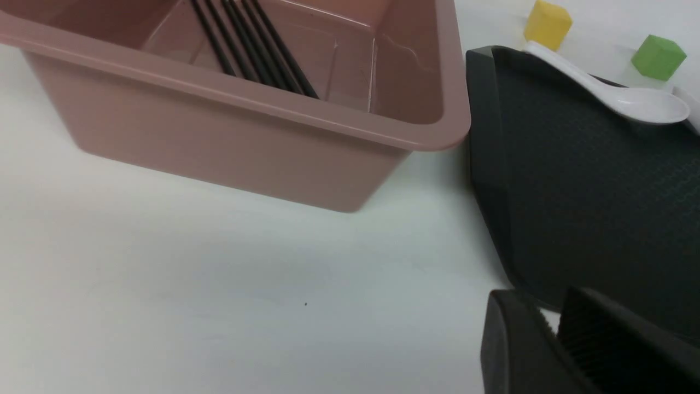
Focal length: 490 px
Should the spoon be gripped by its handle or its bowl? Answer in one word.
Handle

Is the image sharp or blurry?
The image is mostly sharp, with only slight softness in places.

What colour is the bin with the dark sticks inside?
Dusty pinkish brown

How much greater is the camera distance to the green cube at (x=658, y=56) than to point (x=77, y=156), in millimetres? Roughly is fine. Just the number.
280

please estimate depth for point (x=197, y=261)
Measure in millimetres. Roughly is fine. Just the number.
256

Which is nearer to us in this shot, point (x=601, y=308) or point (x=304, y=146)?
point (x=601, y=308)

